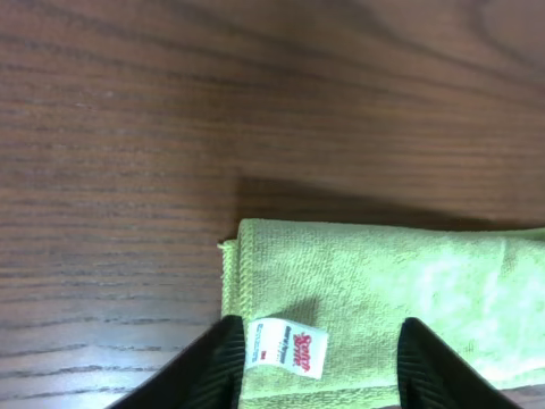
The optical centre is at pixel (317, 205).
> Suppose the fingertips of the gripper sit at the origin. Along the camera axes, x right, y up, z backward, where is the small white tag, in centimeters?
(-1.3, -2.7, -6.5)
